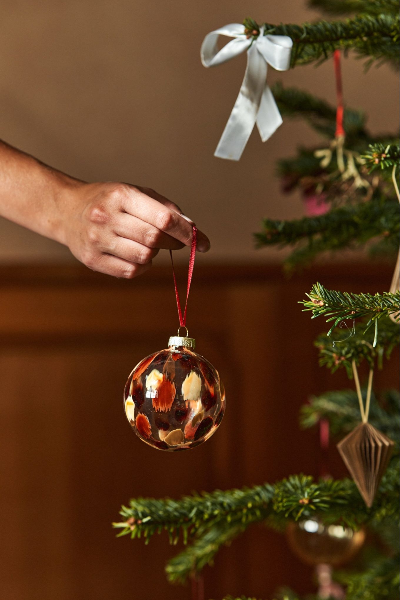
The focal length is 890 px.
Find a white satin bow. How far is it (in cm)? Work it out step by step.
Location: (251, 86)
Opposite edges: (237, 159), (243, 25)
Span in pixels = √((243 - 237)² + (159 - 25)²) = 134 px
True span ≈ 11.0 cm
Depth = focal length · true span / span in pixels = 890 · 11.0 / 134 = 73.1 cm
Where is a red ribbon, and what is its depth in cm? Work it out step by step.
Location: (189, 278)
Opposite edges: (179, 324), (193, 225)
Span in pixels = √((193 - 179)² + (324 - 225)²) = 100 px
True span ≈ 7.8 cm
Depth = focal length · true span / span in pixels = 890 · 7.8 / 100 = 69.4 cm
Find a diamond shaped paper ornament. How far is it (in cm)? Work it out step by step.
Location: (366, 458)
Opposite edges: (364, 423), (369, 507)
Span in pixels = √((369 - 364)² + (507 - 423)²) = 84 px
True span ≈ 6.8 cm
Depth = focal length · true span / span in pixels = 890 · 6.8 / 84 = 72.0 cm
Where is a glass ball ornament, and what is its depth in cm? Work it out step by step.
Location: (174, 398)
Opposite edges: (168, 451), (182, 338)
Span in pixels = √((182 - 168)² + (451 - 338)²) = 114 px
True span ≈ 8.4 cm
Depth = focal length · true span / span in pixels = 890 · 8.4 / 114 = 65.6 cm
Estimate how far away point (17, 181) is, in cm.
70.3
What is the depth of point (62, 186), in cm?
69.1
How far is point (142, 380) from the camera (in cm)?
65.8
